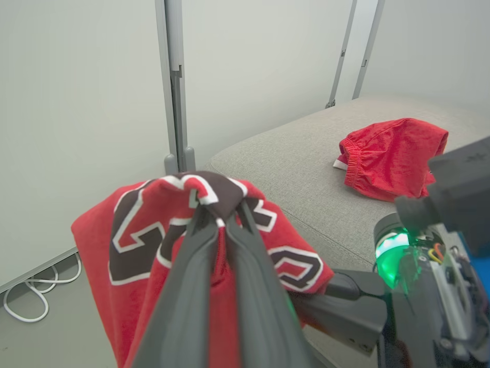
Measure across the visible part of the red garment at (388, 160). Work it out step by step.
Physical size: about 13.2 cm
Edges: (379, 198), (398, 119)
Size in pixels = sqrt((398 - 379)^2 + (198 - 119)^2) = 81 px
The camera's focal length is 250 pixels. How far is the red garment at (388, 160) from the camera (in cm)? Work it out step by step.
Depth = focal length * physical size / size in pixels = 250 * 13.2 / 81 = 40.7 cm
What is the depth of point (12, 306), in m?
0.612
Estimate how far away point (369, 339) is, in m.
0.114
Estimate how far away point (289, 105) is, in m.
1.196
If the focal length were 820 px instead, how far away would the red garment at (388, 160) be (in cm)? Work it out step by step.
Depth = focal length * physical size / size in pixels = 820 * 13.2 / 81 = 133.6 cm
